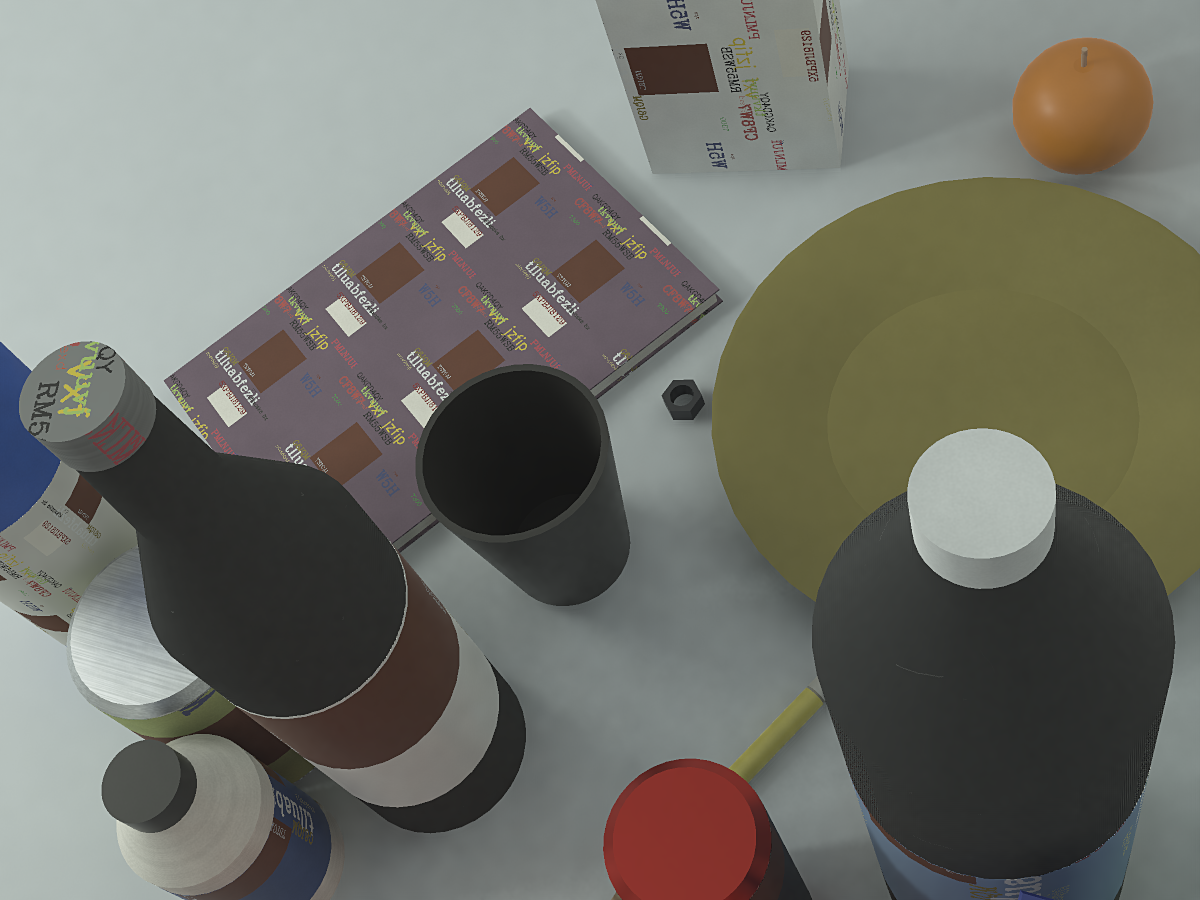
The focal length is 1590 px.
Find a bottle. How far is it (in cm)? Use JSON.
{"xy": [219, 823], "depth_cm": 57.2}
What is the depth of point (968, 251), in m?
0.71
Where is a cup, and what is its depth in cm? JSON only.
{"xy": [526, 478], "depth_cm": 69.2}
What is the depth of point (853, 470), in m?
0.68
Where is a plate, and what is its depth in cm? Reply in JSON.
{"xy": [962, 348], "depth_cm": 69.5}
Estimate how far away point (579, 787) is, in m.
0.65
